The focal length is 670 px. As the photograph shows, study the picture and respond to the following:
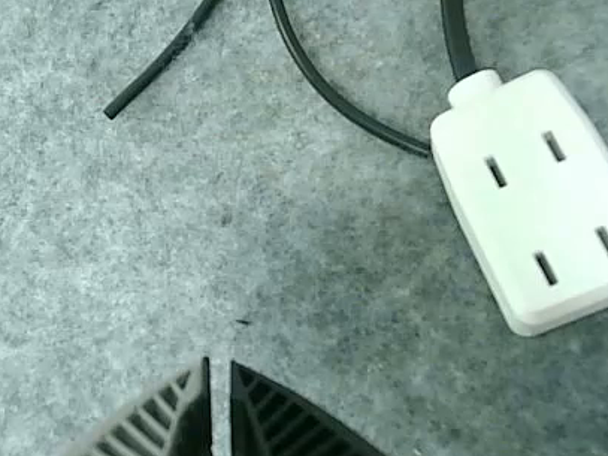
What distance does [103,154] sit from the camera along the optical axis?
18.4cm

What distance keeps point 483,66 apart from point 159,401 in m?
0.109

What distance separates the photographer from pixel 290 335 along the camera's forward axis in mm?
162

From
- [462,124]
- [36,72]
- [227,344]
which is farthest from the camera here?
[36,72]

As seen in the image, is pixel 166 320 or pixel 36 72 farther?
pixel 36 72

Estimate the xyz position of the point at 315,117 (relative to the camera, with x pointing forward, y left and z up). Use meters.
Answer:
(0.171, -0.003, 0.028)

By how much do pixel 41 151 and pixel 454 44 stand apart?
11.5cm

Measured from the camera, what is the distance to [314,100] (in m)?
0.172

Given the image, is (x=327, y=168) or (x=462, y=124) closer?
(x=462, y=124)

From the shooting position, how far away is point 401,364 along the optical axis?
0.507 ft

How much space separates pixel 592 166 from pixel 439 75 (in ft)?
0.153

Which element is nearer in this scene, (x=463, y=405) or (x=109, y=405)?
(x=463, y=405)

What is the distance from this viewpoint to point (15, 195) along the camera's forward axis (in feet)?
0.620

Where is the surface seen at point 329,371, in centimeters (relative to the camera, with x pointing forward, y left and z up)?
(15.8, -0.6, -3.4)

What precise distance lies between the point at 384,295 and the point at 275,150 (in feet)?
0.151

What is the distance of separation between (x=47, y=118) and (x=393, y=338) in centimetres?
11.5

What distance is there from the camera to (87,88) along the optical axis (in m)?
0.189

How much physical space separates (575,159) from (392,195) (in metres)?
0.043

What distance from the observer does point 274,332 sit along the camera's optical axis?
16.3 cm

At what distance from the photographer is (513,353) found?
14.9 centimetres

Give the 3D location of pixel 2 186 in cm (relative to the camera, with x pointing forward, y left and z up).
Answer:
(19.1, 8.6, 1.2)

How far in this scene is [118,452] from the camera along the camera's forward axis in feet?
0.301

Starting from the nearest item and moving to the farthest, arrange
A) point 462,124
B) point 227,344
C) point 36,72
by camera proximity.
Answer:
point 462,124 < point 227,344 < point 36,72
